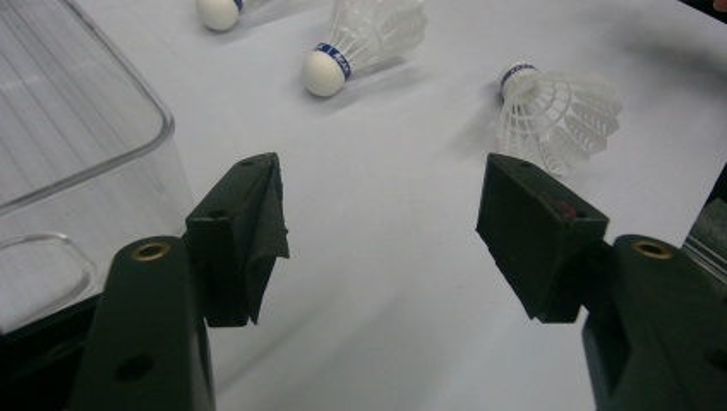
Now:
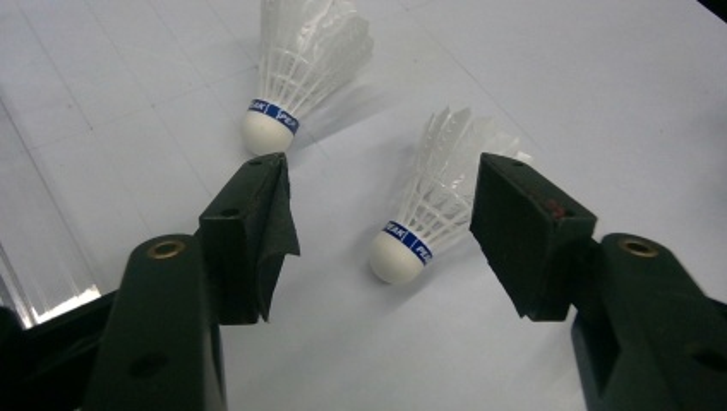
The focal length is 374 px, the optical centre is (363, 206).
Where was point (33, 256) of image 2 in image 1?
[34, 84]
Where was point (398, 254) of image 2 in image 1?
[321, 61]
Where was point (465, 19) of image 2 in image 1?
out of view
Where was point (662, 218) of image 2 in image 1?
[551, 71]
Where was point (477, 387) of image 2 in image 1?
[399, 162]
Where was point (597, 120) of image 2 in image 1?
[493, 17]
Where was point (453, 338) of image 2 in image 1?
[377, 133]
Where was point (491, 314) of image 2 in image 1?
[408, 120]
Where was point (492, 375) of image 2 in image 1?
[412, 156]
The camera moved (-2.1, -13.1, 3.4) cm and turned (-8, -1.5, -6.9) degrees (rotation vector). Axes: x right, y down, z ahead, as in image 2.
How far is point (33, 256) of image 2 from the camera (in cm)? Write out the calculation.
Match in image 1: (34, 84)
Lens distortion: small
Without the rotation = (34, 84) rotated by (8, 1.5, 6.9) degrees = (51, -14)
Shift in y = -14 - 256 = -270 px
Pixels from centre = -14 - 206 = -220 px
Depth = (focal length * move down - pixels from centre * move ahead) / shift = (374 * (-13.1) - (-220) * 3.4) / (-270) = (-4899.4 - (-748)) / (-270) = -4151.4 / (-270) = 15.4 cm
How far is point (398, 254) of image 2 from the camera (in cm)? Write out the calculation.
Match in image 1: (321, 61)
Lens distortion: small
Without the rotation = (321, 61) rotated by (8, 1.5, 6.9) degrees = (351, -6)
Shift in y = -6 - 254 = -260 px
Pixels from centre = -6 - 206 = -212 px
Depth = (focal length * move down - pixels from centre * move ahead) / shift = (374 * (-13.1) - (-212) * 3.4) / (-260) = (-4899.4 - (-720.8)) / (-260) = -4178.6 / (-260) = 16.1 cm
